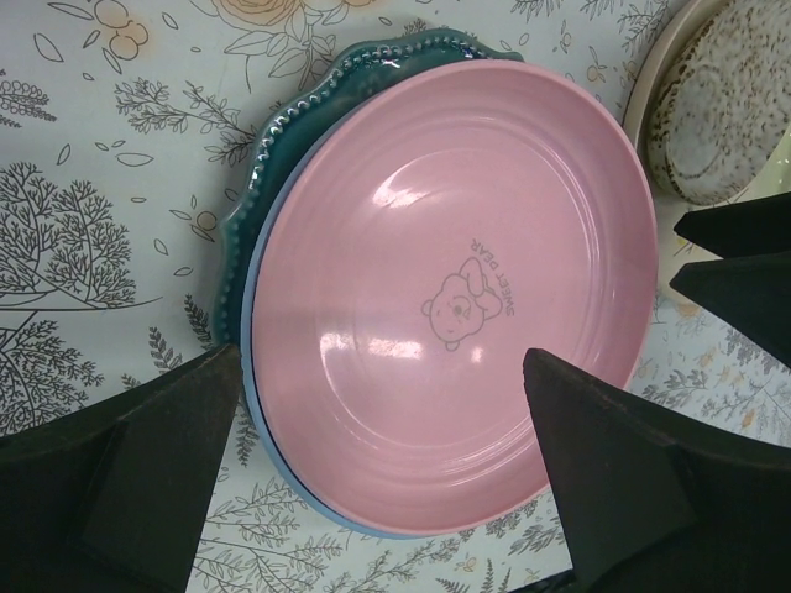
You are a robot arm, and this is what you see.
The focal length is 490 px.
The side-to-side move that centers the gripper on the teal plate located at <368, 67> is 0.006 m to the left.
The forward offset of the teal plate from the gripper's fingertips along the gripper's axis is 0.097 m.
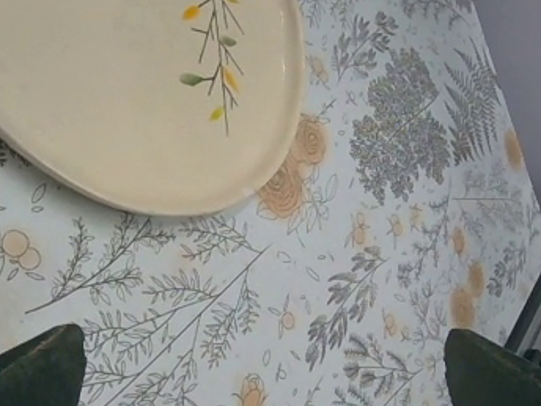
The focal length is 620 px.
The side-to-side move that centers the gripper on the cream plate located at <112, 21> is 0.065 m to the left.
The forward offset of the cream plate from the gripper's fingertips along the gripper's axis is 0.161 m.
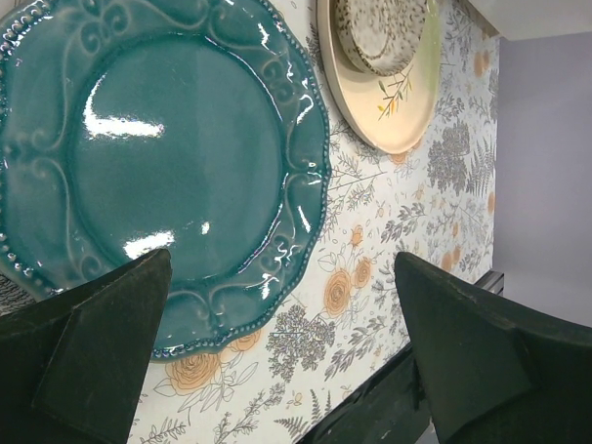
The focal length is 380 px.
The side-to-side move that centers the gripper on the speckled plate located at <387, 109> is 0.096 m to the right.
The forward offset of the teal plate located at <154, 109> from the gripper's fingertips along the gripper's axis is 0.080 m.
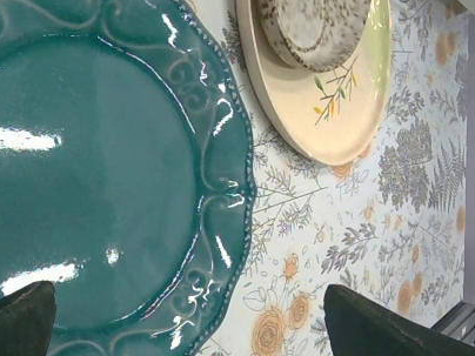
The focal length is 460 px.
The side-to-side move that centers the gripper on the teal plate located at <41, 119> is 0.063 m to the left.
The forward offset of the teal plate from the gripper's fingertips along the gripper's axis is 0.081 m.
